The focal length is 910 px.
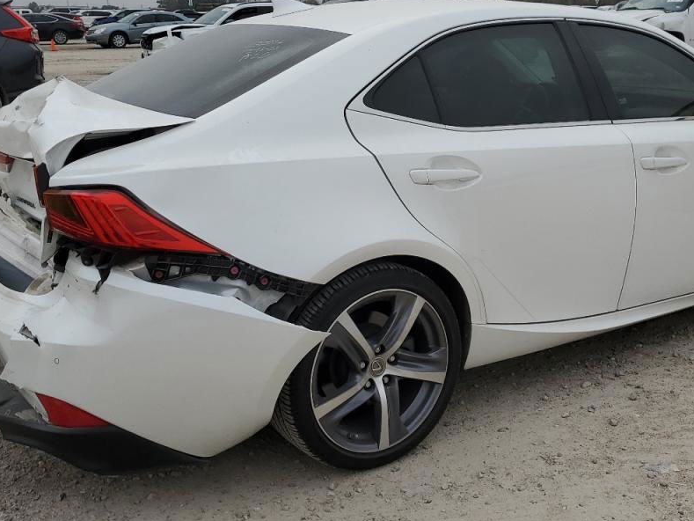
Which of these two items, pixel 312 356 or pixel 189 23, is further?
pixel 189 23

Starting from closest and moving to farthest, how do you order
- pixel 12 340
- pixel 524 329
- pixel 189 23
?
1. pixel 12 340
2. pixel 524 329
3. pixel 189 23

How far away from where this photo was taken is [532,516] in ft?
9.54

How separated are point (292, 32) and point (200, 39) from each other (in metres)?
0.58

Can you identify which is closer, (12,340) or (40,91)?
(12,340)

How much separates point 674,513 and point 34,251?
226 cm

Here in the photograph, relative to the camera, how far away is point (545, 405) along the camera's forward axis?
12.0 ft

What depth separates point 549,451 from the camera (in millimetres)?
3294

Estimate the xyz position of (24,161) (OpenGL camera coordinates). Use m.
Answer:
(-1.09, 0.34, -3.20)

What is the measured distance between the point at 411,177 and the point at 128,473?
1.27 meters

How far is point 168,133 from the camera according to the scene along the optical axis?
2840 millimetres

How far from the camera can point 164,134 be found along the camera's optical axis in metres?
2.84

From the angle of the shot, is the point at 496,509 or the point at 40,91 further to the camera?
the point at 40,91

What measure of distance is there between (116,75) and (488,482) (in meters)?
2.21

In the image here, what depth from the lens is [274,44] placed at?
3372 mm

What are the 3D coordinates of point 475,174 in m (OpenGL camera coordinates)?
(0.45, 0.30, -3.16)

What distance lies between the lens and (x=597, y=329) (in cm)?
359

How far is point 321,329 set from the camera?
2.85m

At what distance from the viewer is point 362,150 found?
2988mm

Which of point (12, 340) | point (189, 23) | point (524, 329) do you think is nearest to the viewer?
point (12, 340)

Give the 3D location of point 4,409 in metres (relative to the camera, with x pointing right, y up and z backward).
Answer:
(-1.01, -0.44, -2.86)

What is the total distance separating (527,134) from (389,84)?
580 millimetres

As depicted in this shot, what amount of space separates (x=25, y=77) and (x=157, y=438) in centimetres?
906
